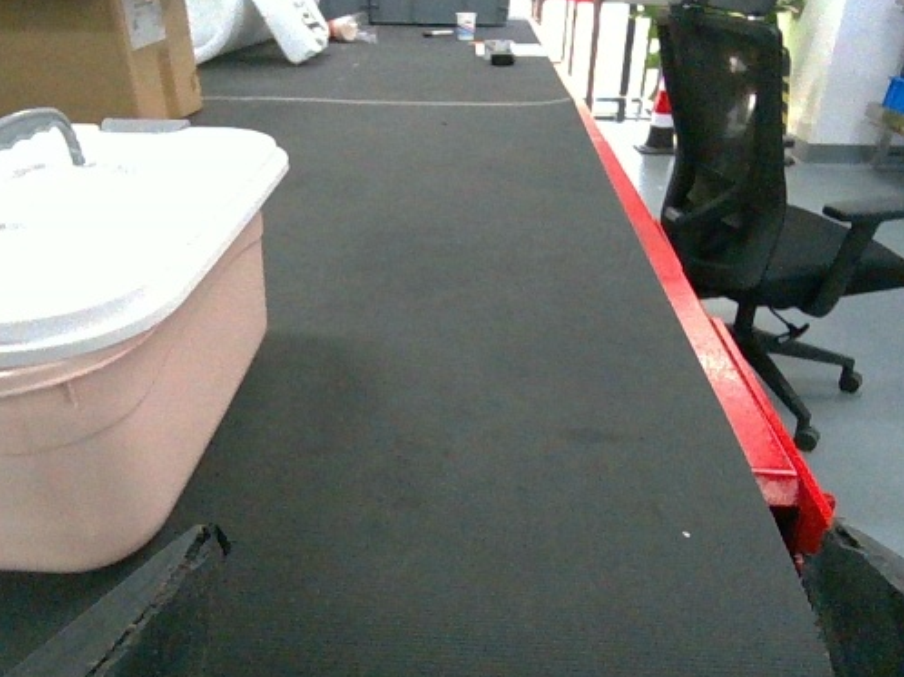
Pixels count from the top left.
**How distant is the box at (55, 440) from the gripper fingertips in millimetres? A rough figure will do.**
277

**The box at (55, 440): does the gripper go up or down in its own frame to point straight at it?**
down

